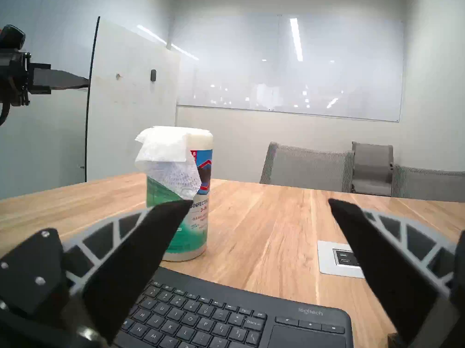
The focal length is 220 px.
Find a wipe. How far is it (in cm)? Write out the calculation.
Position in the image: (164, 157)
Edges: (142, 171), (193, 157)
Span in the image = √((193 − 142)² + (171 − 157)²) = 53 px
Actual span ≈ 7.7 cm
Depth = focal length × actual span ÷ span in the image = 220 × 7.7 ÷ 53 = 32.0 cm
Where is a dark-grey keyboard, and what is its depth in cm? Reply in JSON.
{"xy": [189, 326], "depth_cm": 20.5}
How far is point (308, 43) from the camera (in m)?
2.62
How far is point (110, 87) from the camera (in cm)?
184.3
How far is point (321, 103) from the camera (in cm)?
259.8
